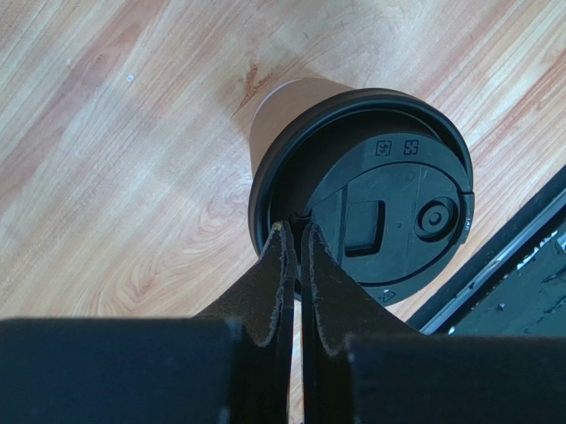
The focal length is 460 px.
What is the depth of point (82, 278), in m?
0.26
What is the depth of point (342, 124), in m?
0.15
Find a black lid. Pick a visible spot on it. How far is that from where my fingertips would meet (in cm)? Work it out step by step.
Where the fingertips would meet: pixel (299, 235), depth ≈ 14.9 cm
Black lid: pixel (373, 204), depth ≈ 15.8 cm
Forward = object depth − fingertip depth = 15.8 − 14.9 = 0.9 cm
Right of the fingertips ≈ 2.6 cm
Down from the fingertips ≈ -0.9 cm
Straight-line distance = √(forward² + right² + down²) = √(0.9² + 2.6² + (-0.9)²) = 2.9 cm
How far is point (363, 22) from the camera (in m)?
0.24
